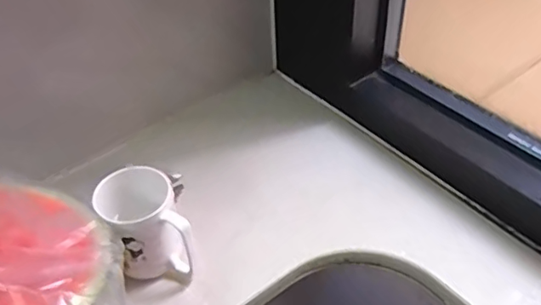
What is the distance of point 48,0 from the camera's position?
0.58m

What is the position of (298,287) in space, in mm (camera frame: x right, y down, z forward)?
(31, 147, 592)

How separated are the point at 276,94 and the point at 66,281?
1.494 ft

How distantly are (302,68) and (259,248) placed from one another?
0.888 ft

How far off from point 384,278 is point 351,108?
0.725 feet

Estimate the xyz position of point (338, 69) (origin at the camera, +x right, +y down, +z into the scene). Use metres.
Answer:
(0.088, -0.107, 0.703)

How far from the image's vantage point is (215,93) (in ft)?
2.54

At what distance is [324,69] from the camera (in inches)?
28.32

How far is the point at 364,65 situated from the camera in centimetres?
70.3

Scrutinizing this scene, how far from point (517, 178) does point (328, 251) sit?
0.22 metres

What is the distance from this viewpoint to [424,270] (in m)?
0.56

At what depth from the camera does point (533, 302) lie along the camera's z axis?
1.756 ft

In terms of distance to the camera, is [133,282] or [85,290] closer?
[85,290]

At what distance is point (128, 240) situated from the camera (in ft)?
1.67

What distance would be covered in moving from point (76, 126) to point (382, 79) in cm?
39.7

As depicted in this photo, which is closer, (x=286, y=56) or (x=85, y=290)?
(x=85, y=290)

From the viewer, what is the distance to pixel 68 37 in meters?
0.65

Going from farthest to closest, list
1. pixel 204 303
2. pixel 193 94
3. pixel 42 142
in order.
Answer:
pixel 193 94
pixel 42 142
pixel 204 303

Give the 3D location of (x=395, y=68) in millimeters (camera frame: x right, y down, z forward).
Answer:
(165, -110, 714)

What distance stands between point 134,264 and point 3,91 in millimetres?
283

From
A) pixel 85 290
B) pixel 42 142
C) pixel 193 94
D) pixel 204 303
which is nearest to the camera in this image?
pixel 85 290

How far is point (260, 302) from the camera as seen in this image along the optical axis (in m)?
0.56
